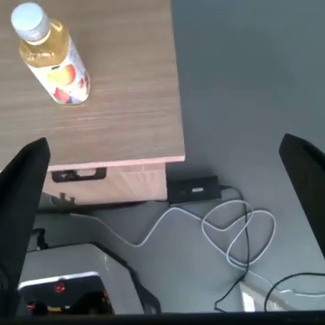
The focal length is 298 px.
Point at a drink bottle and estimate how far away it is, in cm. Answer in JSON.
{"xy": [52, 55], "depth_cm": 36.0}
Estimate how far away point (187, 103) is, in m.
1.263
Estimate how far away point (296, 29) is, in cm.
131.7
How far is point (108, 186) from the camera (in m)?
0.755
